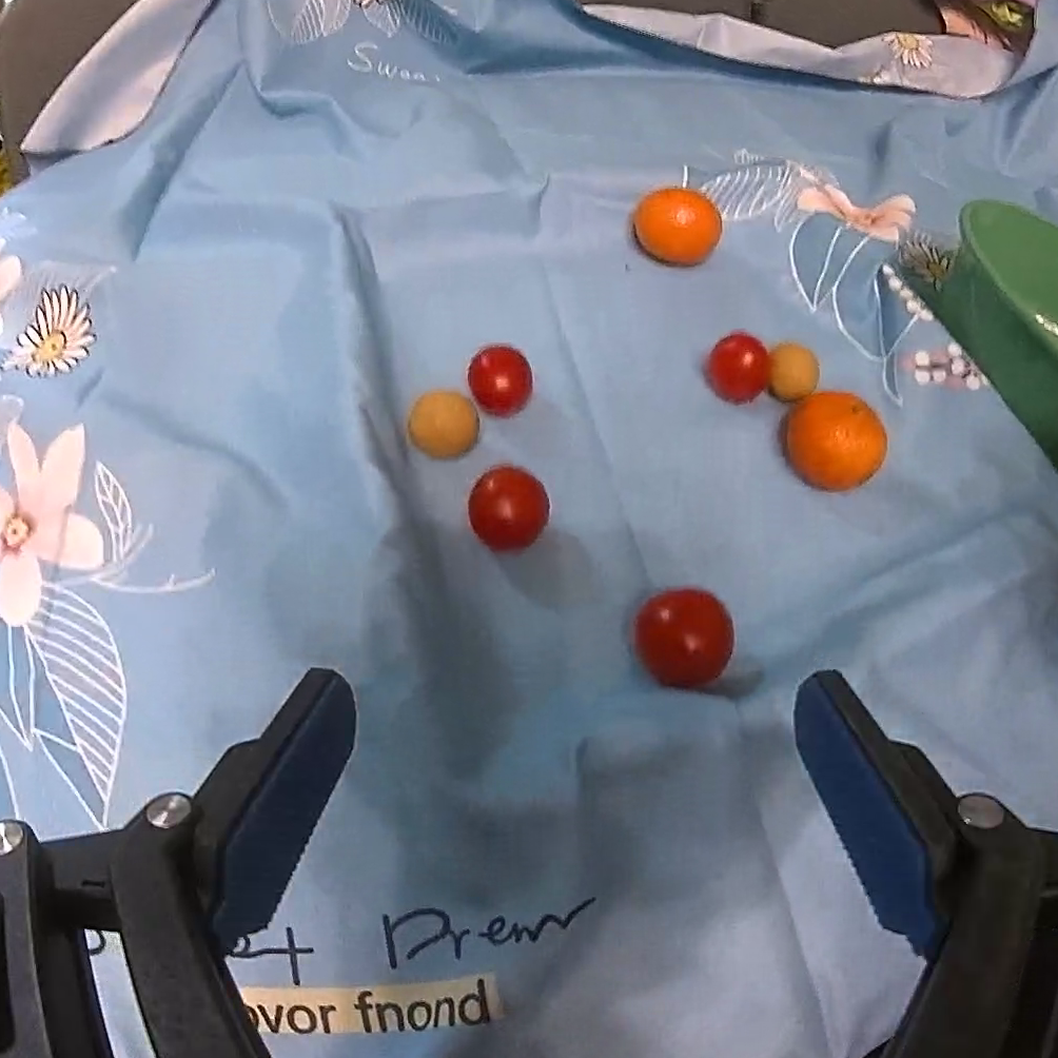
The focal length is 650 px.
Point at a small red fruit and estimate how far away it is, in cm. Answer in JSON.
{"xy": [507, 500], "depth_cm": 21.0}
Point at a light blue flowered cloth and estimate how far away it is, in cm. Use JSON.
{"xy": [578, 927], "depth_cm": 13.7}
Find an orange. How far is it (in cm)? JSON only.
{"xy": [835, 438], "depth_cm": 23.8}
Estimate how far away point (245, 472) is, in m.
0.214
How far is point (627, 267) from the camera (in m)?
0.325
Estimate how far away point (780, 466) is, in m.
0.261
